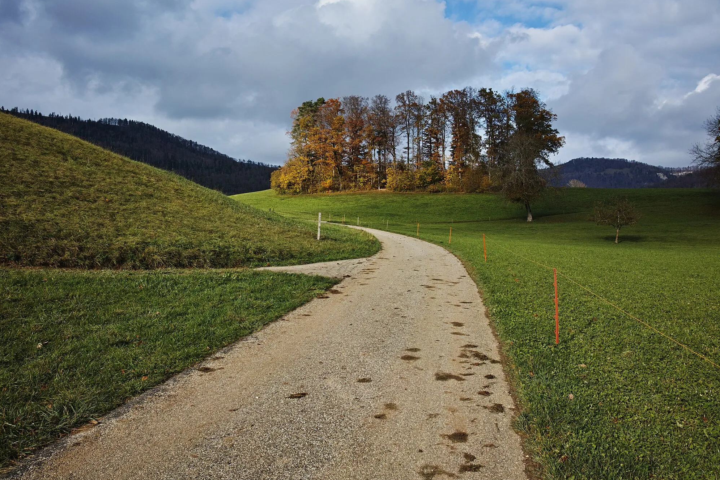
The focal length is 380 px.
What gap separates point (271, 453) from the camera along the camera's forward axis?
134 inches

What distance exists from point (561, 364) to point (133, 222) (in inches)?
567

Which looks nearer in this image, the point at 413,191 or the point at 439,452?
the point at 439,452

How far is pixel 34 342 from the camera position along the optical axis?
18.4ft

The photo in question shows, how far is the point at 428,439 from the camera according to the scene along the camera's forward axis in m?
3.64

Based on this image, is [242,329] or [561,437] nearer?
[561,437]

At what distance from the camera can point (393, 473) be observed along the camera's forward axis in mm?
3170

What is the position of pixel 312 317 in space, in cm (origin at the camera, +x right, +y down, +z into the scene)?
(-98, 160, 783)

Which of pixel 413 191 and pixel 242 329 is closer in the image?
pixel 242 329

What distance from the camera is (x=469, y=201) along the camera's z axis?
55483 mm

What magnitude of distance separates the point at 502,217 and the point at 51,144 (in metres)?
45.7

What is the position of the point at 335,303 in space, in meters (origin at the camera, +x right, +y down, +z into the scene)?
(-0.59, 1.50, 8.94)

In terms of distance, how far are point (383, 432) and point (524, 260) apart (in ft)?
47.8

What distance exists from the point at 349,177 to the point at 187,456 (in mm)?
66668

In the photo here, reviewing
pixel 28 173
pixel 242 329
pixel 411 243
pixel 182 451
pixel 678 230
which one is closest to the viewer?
pixel 182 451

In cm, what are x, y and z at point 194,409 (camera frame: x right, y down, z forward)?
(-182, 186, 415)

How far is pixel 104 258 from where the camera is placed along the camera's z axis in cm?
1103

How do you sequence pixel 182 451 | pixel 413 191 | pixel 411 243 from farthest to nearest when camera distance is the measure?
pixel 413 191
pixel 411 243
pixel 182 451

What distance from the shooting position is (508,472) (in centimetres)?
321

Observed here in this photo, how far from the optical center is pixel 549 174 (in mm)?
45922

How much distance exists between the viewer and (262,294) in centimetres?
921

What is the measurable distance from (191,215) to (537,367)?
1581 cm

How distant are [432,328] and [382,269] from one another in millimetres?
6772
